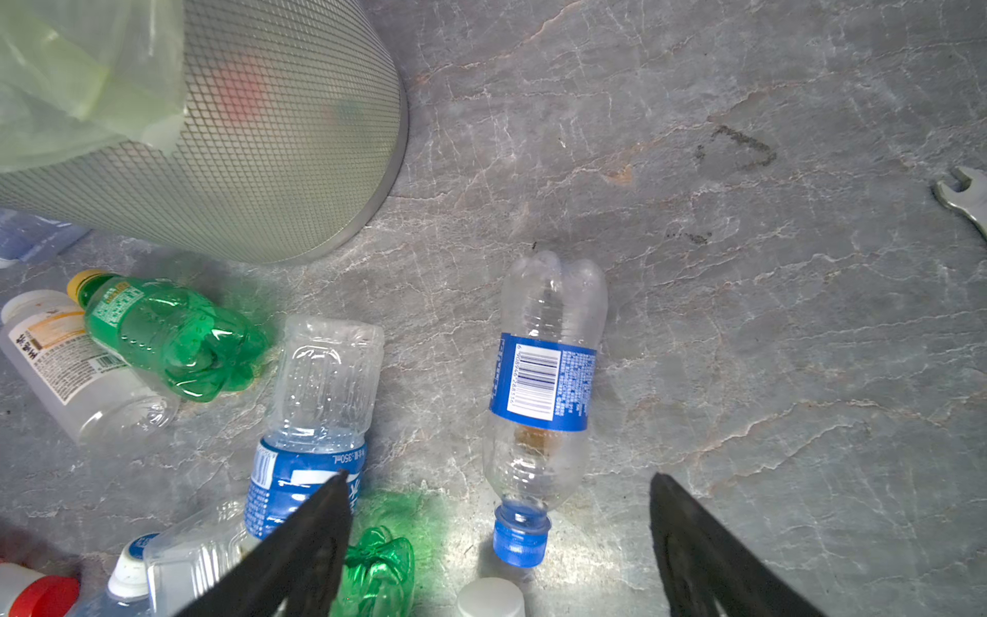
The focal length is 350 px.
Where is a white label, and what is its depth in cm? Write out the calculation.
Location: (536, 361)
Edges: (511, 378), (556, 386)
Apparent span = √((556 − 511)² + (386 − 378)²) = 46 px
True span ≈ 2.5 cm
Distance from the camera = focal length × true span / apparent span = 350 × 2.5 / 46 = 19.0 cm
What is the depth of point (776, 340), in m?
0.215
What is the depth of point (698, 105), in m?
0.245
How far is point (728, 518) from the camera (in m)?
0.206
